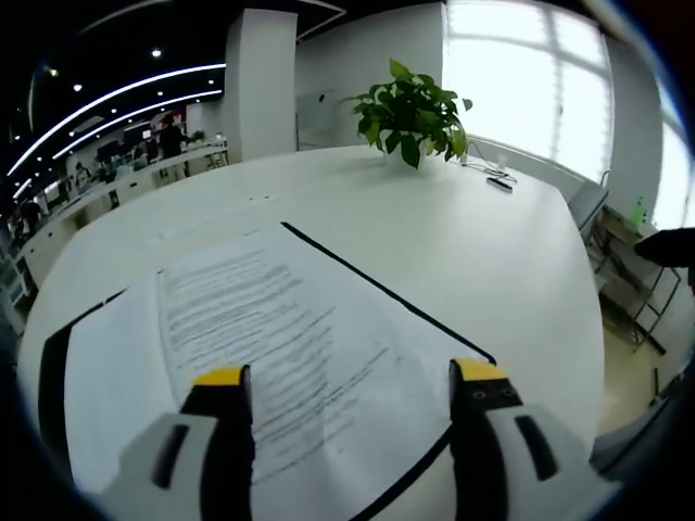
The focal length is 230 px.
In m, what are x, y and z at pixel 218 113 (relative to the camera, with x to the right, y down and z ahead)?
(-3.608, -4.043, 4.534)

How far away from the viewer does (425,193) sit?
47.2 centimetres

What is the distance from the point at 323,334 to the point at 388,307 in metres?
0.056

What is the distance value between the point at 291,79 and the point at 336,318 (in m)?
3.054

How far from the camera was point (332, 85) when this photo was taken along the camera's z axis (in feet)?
8.180

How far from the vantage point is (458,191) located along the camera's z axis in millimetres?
515

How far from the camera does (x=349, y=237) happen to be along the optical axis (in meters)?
0.296

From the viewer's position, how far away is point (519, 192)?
24.98 inches

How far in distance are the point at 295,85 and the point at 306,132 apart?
1.056 metres

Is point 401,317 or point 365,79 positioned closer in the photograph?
point 401,317

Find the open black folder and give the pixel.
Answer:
(54, 375)

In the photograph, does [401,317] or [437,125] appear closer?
[401,317]

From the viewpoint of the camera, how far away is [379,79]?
205.3 centimetres

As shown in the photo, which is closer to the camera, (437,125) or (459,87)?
(437,125)

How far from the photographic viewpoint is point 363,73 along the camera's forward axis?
7.019 feet

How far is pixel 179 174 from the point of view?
10.511ft

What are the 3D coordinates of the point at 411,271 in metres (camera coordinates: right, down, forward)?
(0.065, 0.012, 0.238)

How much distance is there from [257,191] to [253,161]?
0.505 meters
